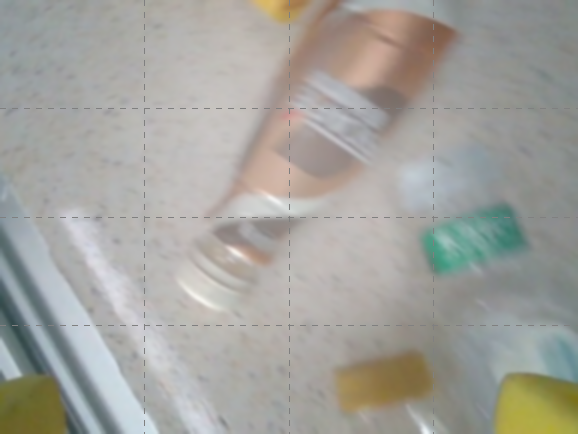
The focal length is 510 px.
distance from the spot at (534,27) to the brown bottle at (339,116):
126 mm.
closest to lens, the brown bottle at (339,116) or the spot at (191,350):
The brown bottle at (339,116).
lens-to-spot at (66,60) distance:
276 mm.
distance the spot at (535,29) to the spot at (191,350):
231 mm.
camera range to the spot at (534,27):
252 mm.
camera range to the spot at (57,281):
259 mm.
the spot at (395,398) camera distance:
197 mm.
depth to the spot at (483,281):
193 mm.
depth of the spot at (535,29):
251 mm.
